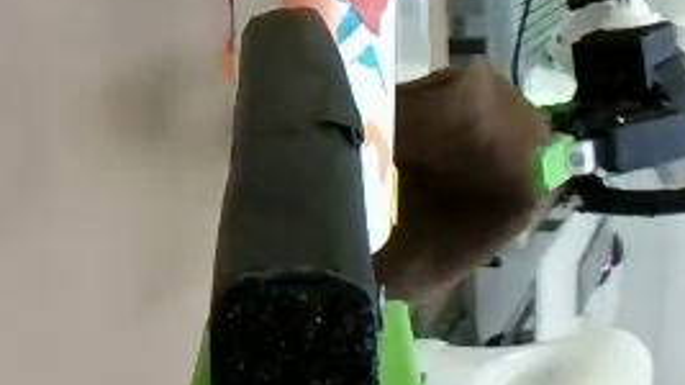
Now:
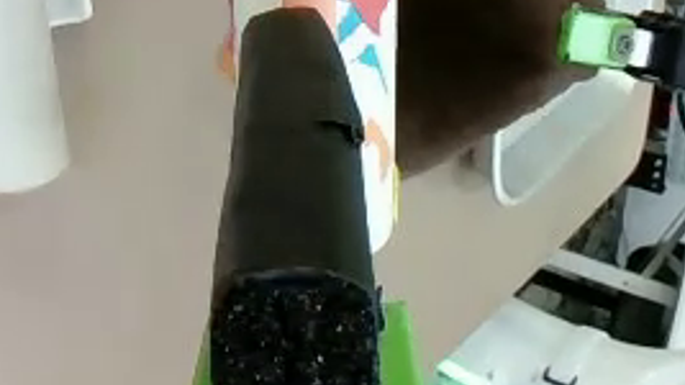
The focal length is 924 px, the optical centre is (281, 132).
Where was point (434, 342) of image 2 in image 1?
hidden
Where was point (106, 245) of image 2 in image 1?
out of view
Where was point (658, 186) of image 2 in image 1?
[493, 261]
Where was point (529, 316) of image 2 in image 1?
hidden
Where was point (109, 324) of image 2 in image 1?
out of view
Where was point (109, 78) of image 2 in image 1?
out of view
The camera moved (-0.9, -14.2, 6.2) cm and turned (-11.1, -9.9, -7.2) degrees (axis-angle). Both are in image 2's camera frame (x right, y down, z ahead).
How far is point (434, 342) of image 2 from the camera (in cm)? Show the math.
Same point in image 1: hidden, so can't triangulate
Estimated depth ≈ 66.8 cm
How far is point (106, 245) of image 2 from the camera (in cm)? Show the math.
Same point in image 1: out of view, so can't triangulate
Estimated depth ≈ 37.3 cm
